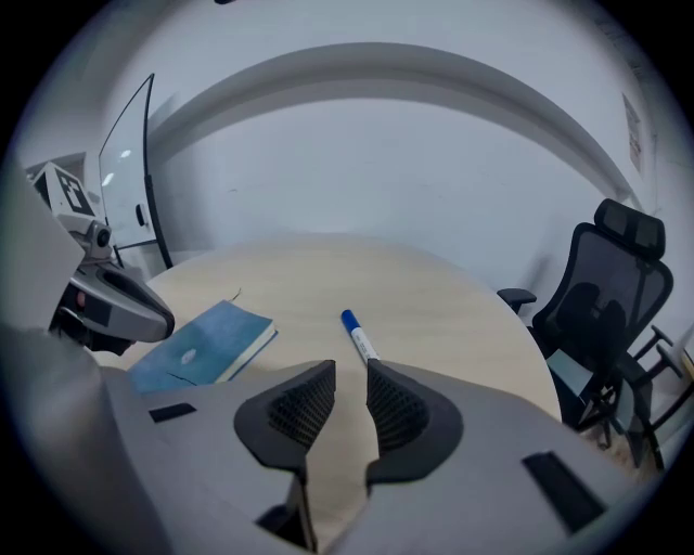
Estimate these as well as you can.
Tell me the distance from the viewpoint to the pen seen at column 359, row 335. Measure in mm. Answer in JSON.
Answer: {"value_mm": 200}
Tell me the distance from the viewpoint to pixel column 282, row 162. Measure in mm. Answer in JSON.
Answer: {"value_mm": 617}
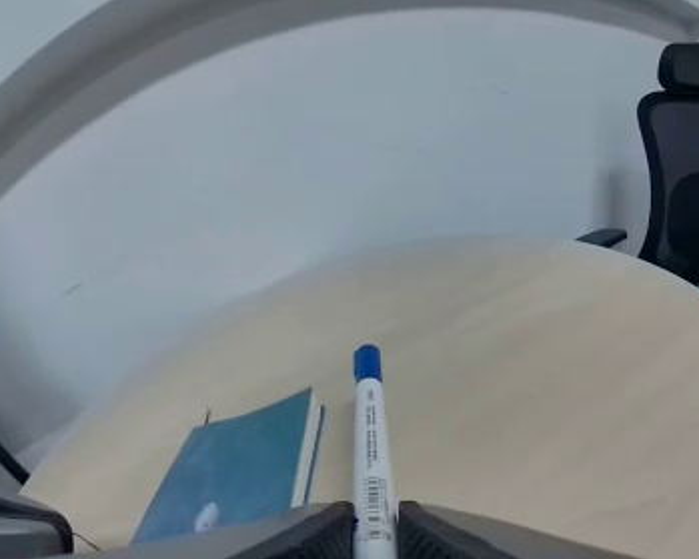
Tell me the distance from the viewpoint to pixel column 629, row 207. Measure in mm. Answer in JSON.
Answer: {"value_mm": 970}
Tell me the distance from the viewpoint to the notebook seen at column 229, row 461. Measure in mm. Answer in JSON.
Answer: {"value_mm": 203}
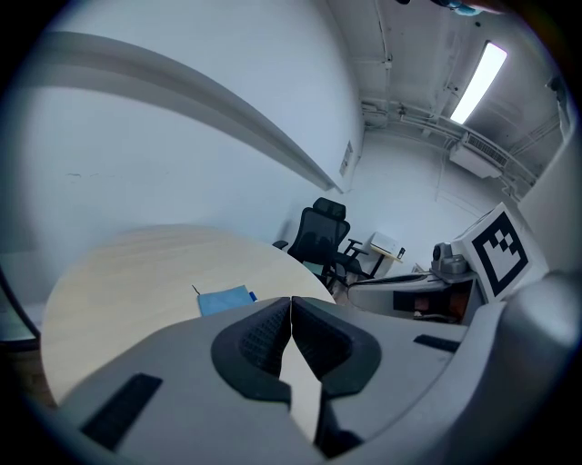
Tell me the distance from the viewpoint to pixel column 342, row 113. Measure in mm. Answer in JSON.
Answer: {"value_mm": 1396}
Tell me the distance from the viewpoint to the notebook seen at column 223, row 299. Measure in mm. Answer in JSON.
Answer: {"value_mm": 367}
